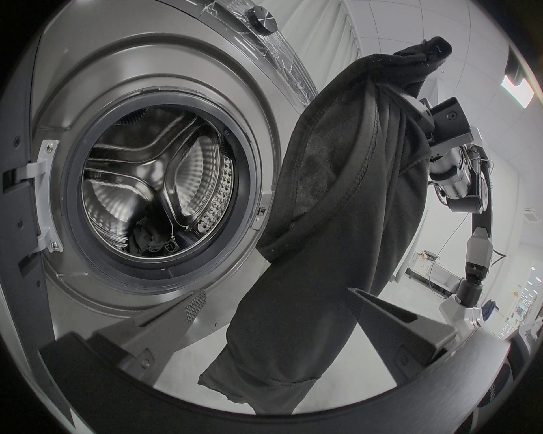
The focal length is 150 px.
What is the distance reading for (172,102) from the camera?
0.420 ft

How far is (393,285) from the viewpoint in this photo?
132.7cm

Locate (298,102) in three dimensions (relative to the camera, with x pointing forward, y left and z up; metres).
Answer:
(0.279, -0.062, 0.260)

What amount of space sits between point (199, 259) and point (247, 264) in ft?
0.461

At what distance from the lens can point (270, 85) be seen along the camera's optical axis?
0.208 m

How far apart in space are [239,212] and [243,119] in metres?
0.194

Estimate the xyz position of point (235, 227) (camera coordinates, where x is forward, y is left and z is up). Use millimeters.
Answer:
(329, 82, -24)

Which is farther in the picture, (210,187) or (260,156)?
(210,187)

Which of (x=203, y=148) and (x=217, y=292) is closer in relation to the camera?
(x=217, y=292)

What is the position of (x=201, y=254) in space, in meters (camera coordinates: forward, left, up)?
(0.319, 0.163, -0.089)

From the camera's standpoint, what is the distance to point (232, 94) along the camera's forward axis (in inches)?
7.22

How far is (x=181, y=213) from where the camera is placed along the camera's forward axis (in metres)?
0.492

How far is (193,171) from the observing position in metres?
0.489

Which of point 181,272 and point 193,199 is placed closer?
point 181,272

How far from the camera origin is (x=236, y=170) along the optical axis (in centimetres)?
32.7

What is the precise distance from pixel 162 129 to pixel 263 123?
1.047ft

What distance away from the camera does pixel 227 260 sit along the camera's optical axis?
1.129ft

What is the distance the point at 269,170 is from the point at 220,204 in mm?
289

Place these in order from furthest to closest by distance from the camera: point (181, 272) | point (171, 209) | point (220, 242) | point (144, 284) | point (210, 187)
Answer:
point (210, 187) > point (171, 209) > point (220, 242) > point (181, 272) > point (144, 284)

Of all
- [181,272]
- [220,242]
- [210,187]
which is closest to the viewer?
[181,272]

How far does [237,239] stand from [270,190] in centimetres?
14.2

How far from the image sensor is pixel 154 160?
0.338 meters

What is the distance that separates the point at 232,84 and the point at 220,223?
298 millimetres
